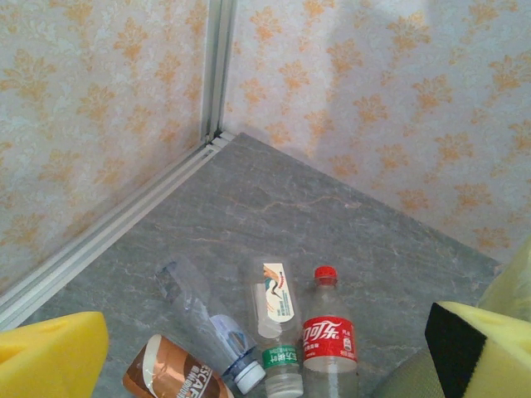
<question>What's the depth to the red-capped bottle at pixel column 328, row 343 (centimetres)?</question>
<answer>36.6 cm</answer>
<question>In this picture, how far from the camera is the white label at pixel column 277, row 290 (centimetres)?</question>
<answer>39.8 cm</answer>
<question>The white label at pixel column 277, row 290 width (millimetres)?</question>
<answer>29 mm</answer>
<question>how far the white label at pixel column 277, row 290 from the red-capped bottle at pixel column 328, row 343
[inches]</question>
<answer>3.3 in</answer>
